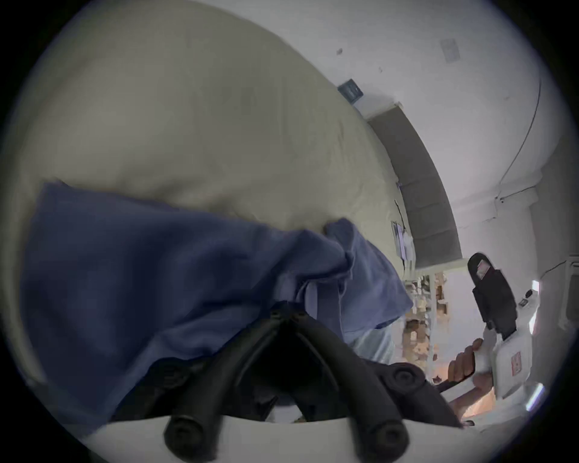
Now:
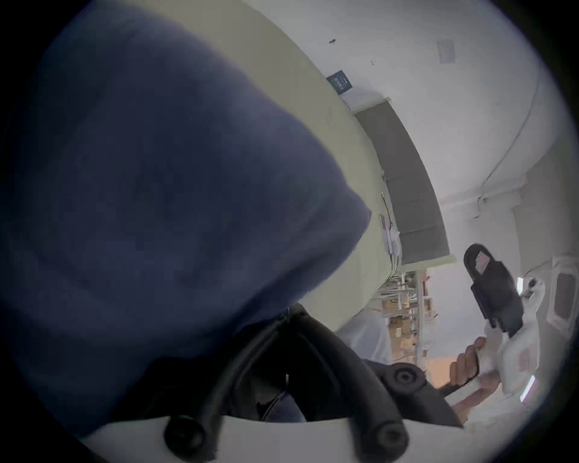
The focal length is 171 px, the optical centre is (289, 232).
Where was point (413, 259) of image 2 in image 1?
[426, 264]
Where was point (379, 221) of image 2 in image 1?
[391, 228]
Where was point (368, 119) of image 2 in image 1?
[380, 126]
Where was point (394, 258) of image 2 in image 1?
[407, 263]
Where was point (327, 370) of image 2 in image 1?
on the gripper
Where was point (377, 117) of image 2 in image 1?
[389, 123]
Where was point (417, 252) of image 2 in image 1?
[430, 256]
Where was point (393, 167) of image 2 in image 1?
[406, 172]
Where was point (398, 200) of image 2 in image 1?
[412, 205]
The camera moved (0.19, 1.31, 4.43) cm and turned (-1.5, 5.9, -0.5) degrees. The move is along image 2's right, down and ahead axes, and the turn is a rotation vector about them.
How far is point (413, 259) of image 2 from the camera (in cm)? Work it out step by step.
In image 1: (426, 264)
Lens distortion: too large to triangulate
Depth ~ 75.1 cm
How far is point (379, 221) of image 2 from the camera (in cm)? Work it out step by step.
In image 1: (391, 228)
Lens distortion: too large to triangulate
Depth ~ 54.0 cm
